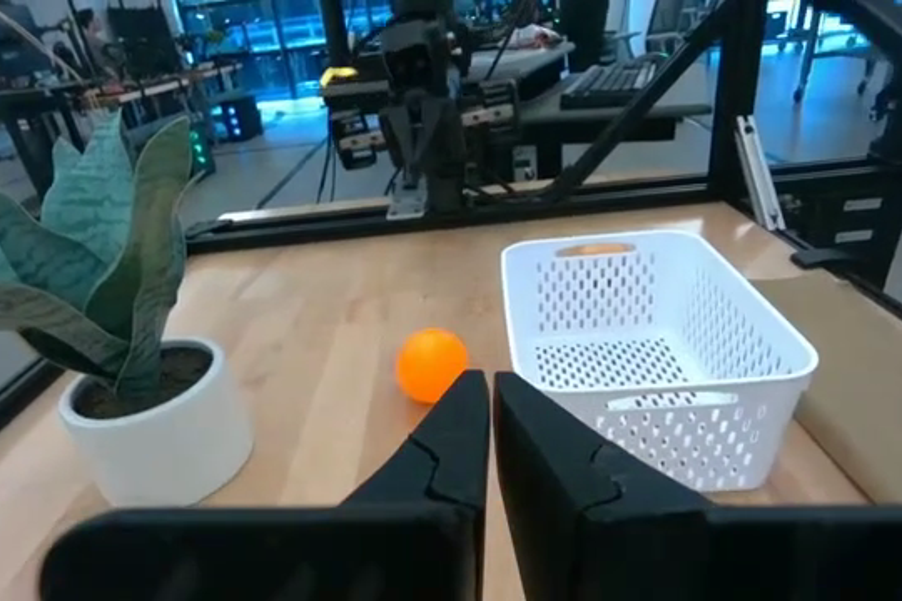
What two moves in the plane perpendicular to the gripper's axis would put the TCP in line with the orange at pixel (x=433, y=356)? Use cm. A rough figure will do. left 2 centimeters, then down 11 centimeters
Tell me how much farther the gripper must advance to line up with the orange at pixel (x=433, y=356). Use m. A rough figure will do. ~0.25 meters
